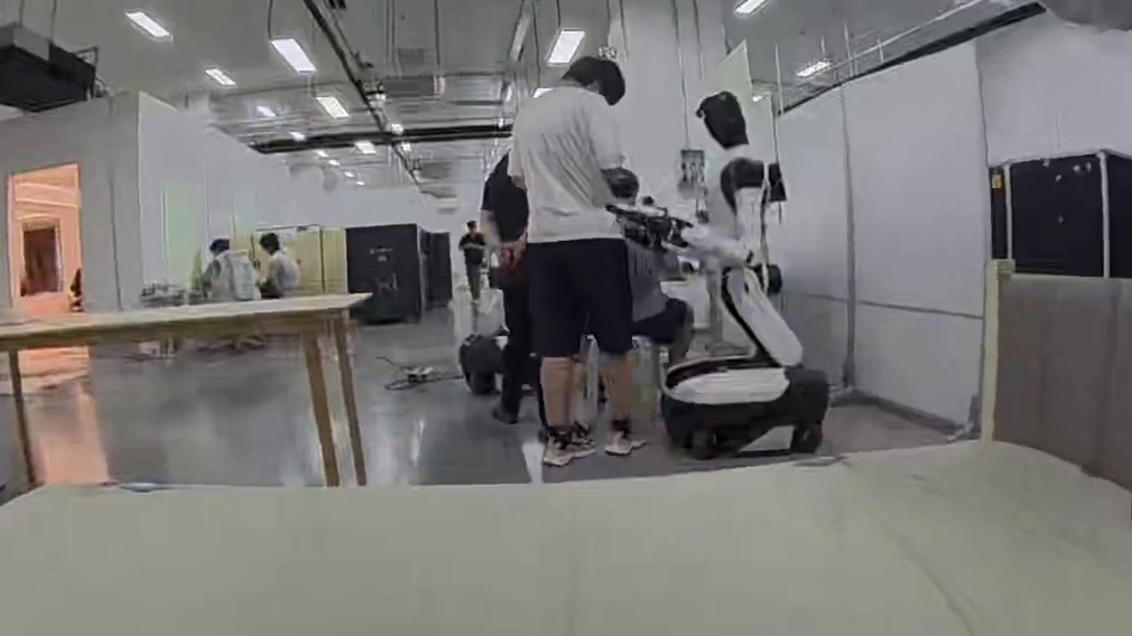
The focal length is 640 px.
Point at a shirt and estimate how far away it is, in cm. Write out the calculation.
Location: (567, 136)
Edges: (563, 86), (571, 240)
Span in the image = √((571 − 563)² + (240 − 86)²) = 154 px
Actual span ≈ 62.6 cm
Distance = focal length × actual span / span in the image = 640 × 62.6 / 154 = 260.2 cm
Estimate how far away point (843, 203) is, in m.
3.166
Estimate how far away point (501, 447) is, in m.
2.903
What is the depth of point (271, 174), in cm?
783.3
